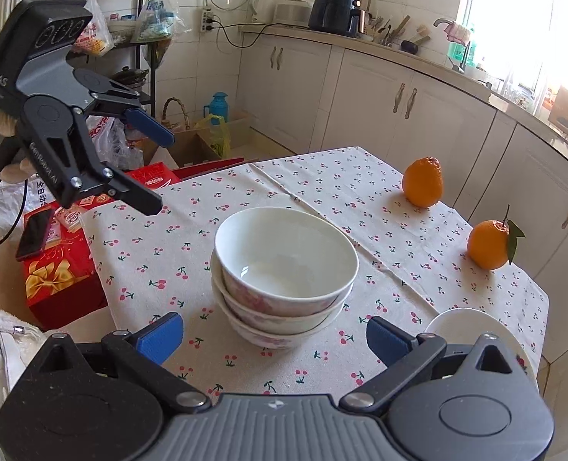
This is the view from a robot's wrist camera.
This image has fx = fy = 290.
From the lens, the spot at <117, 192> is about 6 in away.
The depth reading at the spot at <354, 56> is 44 in.
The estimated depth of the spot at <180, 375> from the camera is 8 in.
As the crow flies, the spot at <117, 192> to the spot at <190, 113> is 72 in.
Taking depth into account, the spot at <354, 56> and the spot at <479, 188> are 31 in apart.
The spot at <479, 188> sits 36 in from the camera.
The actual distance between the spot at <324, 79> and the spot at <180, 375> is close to 57 in.
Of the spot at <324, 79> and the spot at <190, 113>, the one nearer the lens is the spot at <324, 79>.
